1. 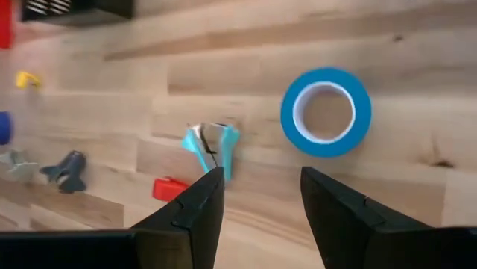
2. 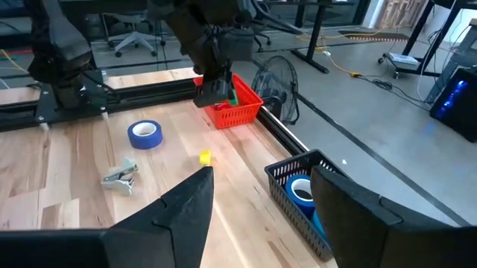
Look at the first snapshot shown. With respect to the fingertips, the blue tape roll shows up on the right side of the frame.
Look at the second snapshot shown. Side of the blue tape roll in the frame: left.
